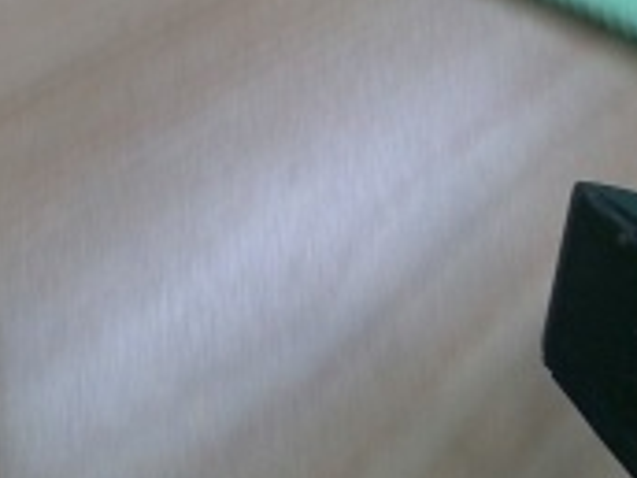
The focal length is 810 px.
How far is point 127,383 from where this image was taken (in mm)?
113

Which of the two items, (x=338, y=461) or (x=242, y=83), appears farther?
(x=242, y=83)

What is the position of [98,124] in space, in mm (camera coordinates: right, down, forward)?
(-36, -19, 129)

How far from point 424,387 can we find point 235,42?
0.216 ft

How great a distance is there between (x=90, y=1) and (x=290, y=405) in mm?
79

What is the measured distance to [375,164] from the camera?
134mm

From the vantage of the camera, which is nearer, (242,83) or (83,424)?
(83,424)

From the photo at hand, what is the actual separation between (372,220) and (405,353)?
0.071 ft

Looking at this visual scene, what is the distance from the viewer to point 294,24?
0.471 feet

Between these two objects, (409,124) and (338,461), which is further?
(409,124)

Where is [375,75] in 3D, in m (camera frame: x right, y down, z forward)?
(0.009, -0.028, 0.142)

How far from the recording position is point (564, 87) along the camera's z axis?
147mm

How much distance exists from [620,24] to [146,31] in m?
0.084

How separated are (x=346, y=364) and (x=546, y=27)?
7.4 cm

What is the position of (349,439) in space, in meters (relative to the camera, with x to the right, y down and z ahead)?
(0.004, 0.028, 0.115)

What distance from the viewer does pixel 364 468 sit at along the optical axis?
0.374 ft

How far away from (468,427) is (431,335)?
14mm

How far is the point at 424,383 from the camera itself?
120 millimetres

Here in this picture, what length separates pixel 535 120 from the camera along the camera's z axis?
143 millimetres

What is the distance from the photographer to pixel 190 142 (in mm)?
130

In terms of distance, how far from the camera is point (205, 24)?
0.140 meters
